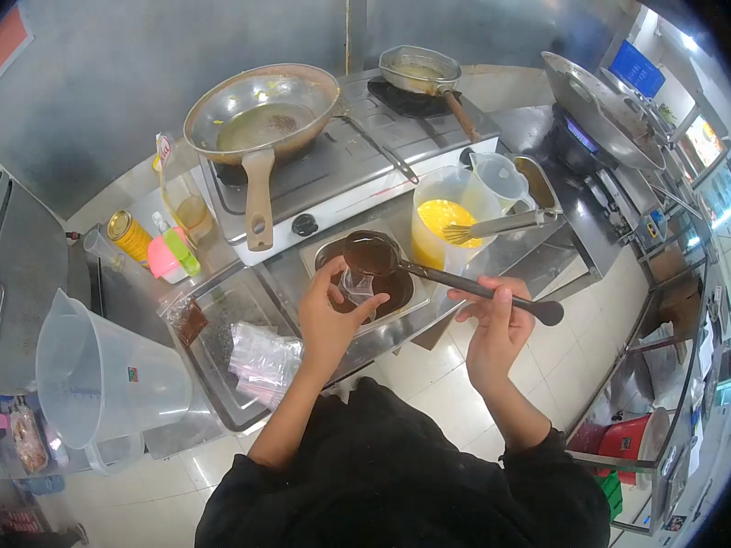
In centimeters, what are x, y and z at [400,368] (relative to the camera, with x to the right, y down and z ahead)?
(15.7, 41.5, 118.2)

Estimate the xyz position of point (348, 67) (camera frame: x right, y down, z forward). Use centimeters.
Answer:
(-4.4, -71.4, 77.6)

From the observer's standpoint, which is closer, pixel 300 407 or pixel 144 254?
pixel 300 407

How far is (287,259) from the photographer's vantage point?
1.970 feet

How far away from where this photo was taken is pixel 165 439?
0.383m

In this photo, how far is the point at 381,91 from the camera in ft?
2.016

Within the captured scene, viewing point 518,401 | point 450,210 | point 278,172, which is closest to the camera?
point 518,401

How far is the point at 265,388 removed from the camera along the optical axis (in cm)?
44.2

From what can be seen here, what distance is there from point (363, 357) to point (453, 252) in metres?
0.255

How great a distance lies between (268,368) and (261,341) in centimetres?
5.1

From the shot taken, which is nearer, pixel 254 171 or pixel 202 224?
pixel 254 171

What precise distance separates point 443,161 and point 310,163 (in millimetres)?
301

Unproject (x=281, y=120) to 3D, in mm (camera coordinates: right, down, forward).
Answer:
(-172, -328, 511)

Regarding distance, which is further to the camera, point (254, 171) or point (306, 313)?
point (254, 171)

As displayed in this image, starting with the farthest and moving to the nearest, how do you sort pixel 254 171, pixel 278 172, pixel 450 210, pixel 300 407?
pixel 450 210
pixel 278 172
pixel 254 171
pixel 300 407

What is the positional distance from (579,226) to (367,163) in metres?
0.702

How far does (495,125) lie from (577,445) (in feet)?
5.882

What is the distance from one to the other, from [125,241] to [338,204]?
450 millimetres

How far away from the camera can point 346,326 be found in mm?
316

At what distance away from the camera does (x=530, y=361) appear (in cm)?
136.6

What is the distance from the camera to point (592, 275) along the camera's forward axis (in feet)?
2.131

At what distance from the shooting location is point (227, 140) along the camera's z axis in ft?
1.632

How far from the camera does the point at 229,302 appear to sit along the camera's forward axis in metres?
0.525
